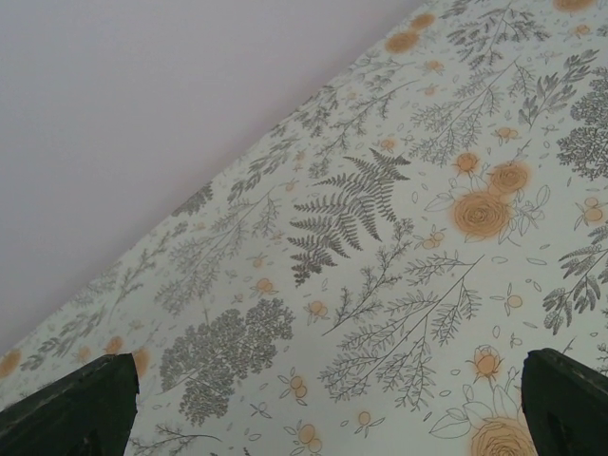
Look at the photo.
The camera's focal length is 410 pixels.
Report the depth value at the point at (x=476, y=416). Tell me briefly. From the lens, the point at (x=476, y=416) is about 25.3 cm away.
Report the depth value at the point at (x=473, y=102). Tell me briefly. From the lens, the point at (x=473, y=102) is about 39.3 cm away.
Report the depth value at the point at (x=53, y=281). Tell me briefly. From the lens, the point at (x=53, y=281) is about 46.3 cm away.
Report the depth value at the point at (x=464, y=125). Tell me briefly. From the lens, the point at (x=464, y=125) is about 38.2 cm away.
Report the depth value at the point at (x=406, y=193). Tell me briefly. From the lens, the point at (x=406, y=193) is about 36.7 cm away.
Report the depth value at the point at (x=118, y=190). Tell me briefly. From the lens, the point at (x=118, y=190) is about 44.5 cm away.
